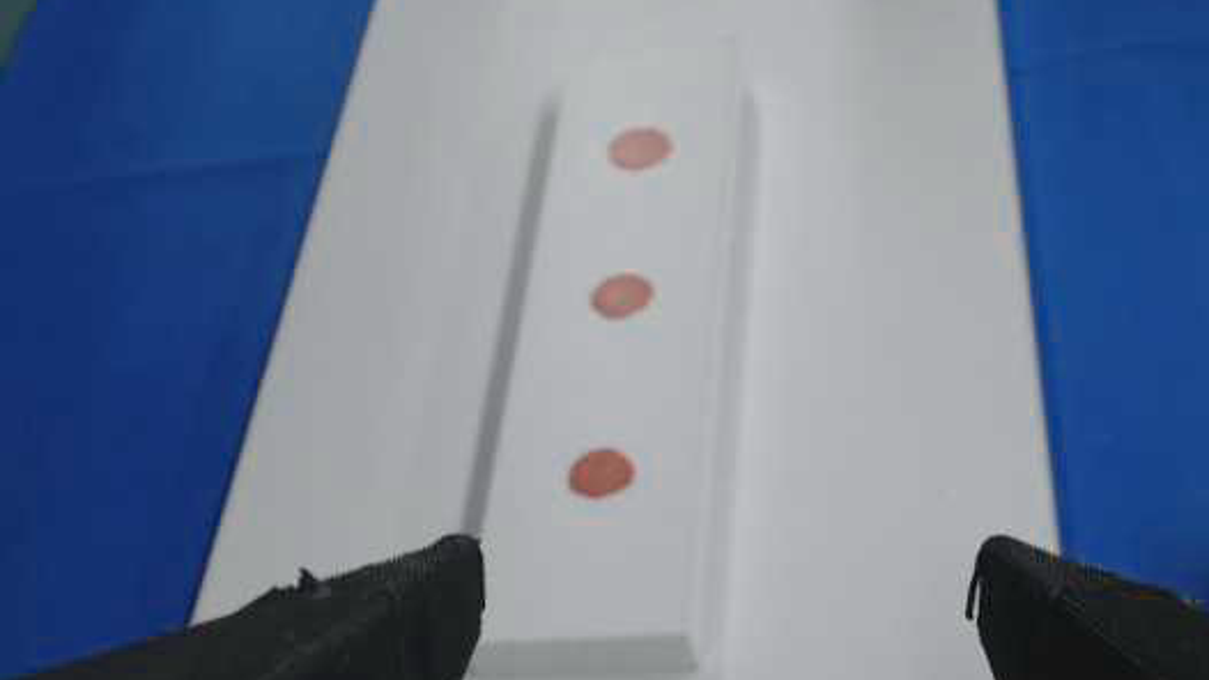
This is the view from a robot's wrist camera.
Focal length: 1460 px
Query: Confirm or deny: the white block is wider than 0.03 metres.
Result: yep
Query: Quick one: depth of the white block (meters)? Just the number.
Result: 0.357
